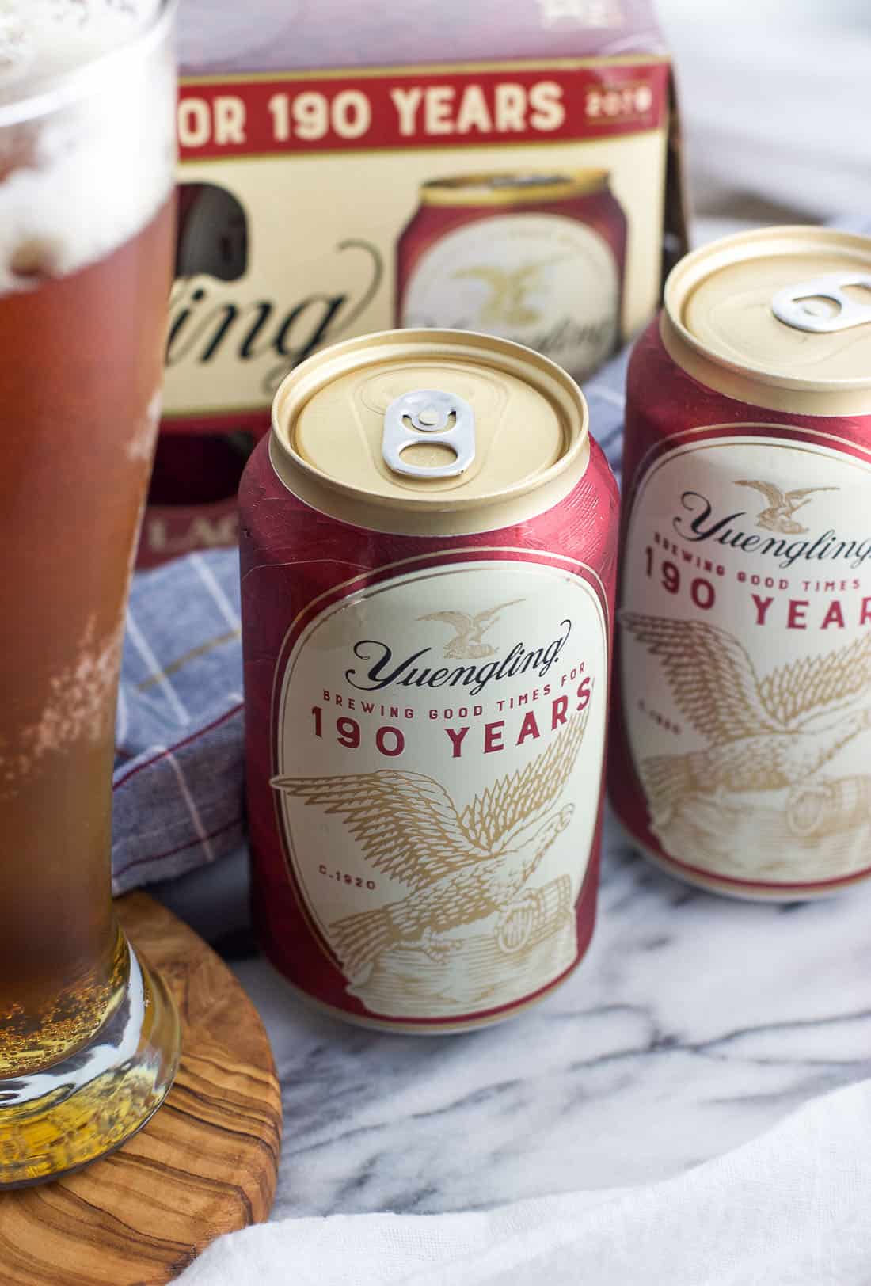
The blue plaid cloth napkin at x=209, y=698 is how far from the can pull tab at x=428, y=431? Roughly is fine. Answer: 131 mm
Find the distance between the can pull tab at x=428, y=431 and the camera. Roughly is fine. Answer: 444 mm
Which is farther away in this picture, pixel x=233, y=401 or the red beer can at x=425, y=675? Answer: Pixel x=233, y=401
